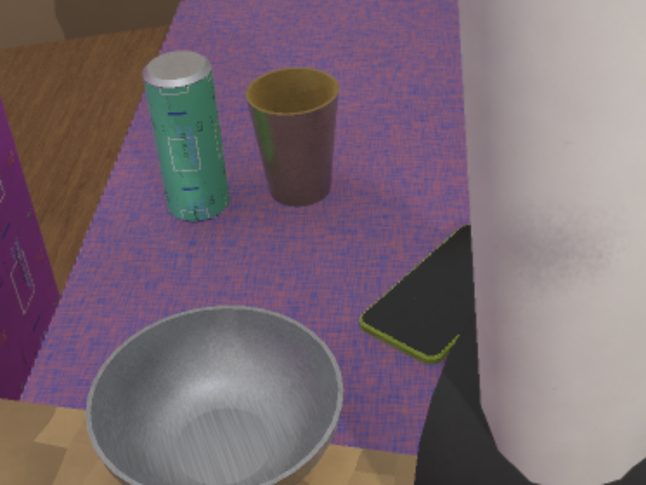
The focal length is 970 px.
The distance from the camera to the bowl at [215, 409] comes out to 635 mm.
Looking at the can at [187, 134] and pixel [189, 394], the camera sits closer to pixel [189, 394].
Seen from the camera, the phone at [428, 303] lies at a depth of 699 mm.
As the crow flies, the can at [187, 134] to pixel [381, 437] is 279 mm.
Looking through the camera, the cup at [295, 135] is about 757 mm away.
